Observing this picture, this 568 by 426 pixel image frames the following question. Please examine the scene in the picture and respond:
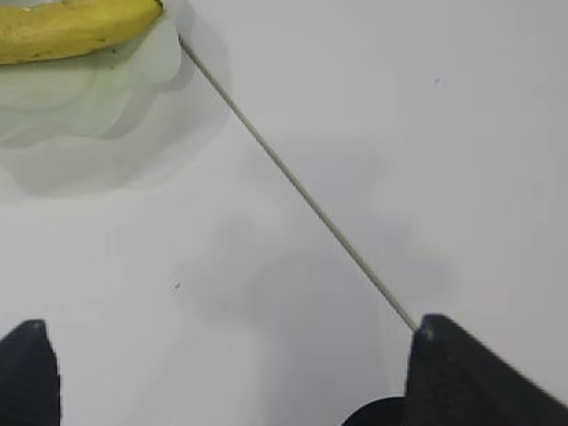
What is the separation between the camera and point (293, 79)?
541mm

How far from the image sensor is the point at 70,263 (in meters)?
0.428

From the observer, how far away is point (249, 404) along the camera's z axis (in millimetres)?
406

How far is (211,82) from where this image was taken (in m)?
0.529

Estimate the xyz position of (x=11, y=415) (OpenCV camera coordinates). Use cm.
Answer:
(-3.9, 2.9, 9.4)

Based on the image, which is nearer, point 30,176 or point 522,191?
point 30,176

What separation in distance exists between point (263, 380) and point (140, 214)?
0.457ft

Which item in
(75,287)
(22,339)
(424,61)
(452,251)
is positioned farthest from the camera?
(424,61)

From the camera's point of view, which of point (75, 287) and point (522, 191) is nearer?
point (75, 287)

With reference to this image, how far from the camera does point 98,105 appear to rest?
19.01 inches

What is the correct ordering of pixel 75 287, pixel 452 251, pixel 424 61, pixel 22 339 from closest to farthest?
pixel 22 339
pixel 75 287
pixel 452 251
pixel 424 61

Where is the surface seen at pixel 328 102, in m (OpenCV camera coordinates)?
(0.036, -0.088, 0.535)

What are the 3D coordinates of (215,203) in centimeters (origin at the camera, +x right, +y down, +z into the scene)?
(-4.8, -0.7, 47.0)

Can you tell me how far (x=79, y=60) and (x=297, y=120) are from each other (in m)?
0.173

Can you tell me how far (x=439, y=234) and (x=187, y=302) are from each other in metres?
0.189

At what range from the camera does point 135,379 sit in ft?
1.314

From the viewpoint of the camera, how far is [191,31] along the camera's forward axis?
0.546 meters

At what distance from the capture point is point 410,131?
1.754 feet

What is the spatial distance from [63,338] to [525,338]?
300 mm

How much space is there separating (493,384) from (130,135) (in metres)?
0.424

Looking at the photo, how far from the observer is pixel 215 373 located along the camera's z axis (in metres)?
0.411

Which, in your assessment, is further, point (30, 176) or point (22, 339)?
point (30, 176)

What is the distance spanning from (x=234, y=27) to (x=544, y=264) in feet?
0.994
